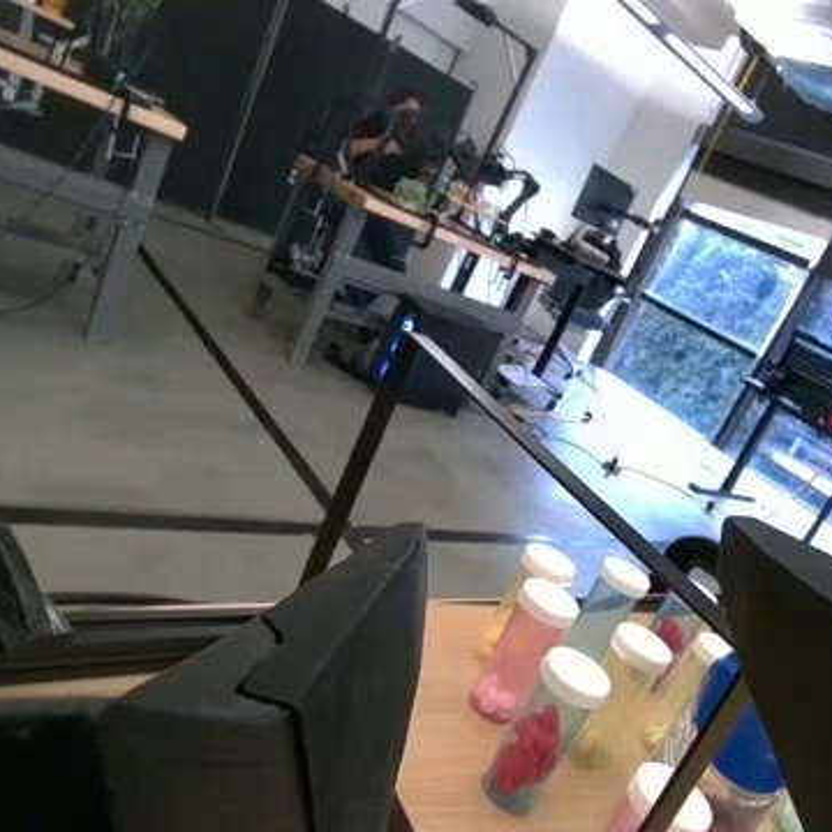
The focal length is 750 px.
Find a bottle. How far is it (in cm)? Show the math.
Position in the image: (546, 611)
Edge pixels: (490, 720), (557, 586)
Apparent size = √((557 - 490)² + (720 - 586)²) = 150 px
Real size ≈ 6.5 cm
Depth = focal length × real size / apparent size = 750 × 6.5 / 150 = 32.5 cm
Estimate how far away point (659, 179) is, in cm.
517.9
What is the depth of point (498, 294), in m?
4.013
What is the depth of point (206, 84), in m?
4.007
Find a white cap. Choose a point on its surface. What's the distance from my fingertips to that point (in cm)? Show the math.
Where the fingertips would meet: pixel (573, 554), depth ≈ 11.0 cm
White cap: pixel (576, 680), depth ≈ 27.4 cm
Forward = object depth - fingertip depth = 27.4 - 11.0 = 16.4 cm
Right of the fingertips ≈ 1.7 cm
Down from the fingertips ≈ 7.5 cm
Distance = √(forward² + right² + down²) = √(16.4² + 1.7² + 7.5²) = 18.1 cm
